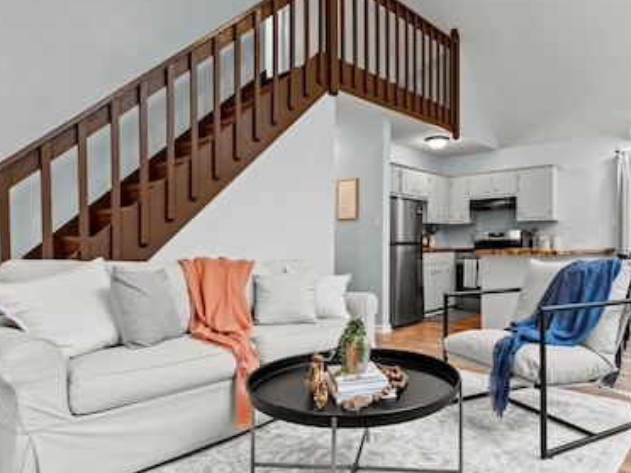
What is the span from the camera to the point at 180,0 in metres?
4.48

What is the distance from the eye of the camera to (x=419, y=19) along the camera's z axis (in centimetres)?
517

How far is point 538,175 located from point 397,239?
224 cm

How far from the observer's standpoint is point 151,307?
8.40 feet

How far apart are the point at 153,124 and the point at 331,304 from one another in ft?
7.25

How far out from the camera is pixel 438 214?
6.84 meters

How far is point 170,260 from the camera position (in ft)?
11.3

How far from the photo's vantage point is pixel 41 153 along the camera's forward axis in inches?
118

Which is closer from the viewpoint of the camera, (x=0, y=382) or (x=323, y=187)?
(x=0, y=382)

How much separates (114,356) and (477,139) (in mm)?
5209

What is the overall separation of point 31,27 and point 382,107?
276 centimetres

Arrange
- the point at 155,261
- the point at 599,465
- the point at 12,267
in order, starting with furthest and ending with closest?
the point at 155,261 > the point at 12,267 > the point at 599,465

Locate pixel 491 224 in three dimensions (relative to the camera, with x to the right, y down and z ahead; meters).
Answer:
(2.58, -0.17, 6.96)

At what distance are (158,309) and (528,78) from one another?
5.01m

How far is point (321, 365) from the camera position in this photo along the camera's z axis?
6.11 ft

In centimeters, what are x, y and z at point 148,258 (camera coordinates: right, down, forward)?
(-102, 14, 334)

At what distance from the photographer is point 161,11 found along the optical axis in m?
4.39

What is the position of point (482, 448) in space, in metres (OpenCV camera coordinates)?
(0.79, 0.99, 2.22)

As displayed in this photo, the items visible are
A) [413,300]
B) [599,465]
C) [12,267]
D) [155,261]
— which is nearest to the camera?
[599,465]

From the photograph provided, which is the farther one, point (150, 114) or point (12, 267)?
point (150, 114)

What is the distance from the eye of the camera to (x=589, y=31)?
4.83 meters

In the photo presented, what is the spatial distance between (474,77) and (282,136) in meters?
3.19

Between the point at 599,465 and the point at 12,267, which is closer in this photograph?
the point at 599,465
